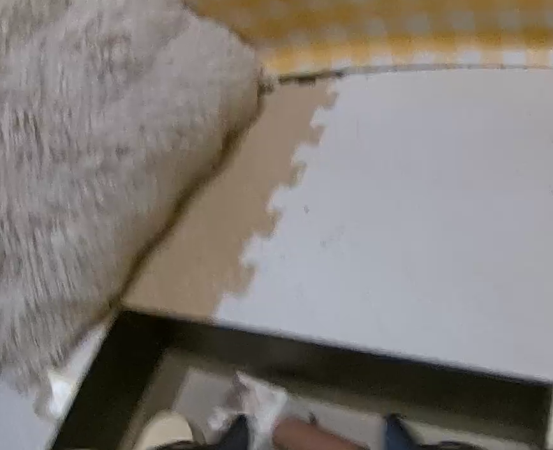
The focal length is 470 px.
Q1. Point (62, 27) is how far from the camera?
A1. 29.4 centimetres

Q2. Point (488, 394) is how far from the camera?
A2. 14.3 centimetres

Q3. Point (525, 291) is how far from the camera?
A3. 21.8 centimetres

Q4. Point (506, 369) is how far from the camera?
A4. 19.5 centimetres

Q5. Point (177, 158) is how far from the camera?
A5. 34.5 centimetres

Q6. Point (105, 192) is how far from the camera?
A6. 30.7 centimetres

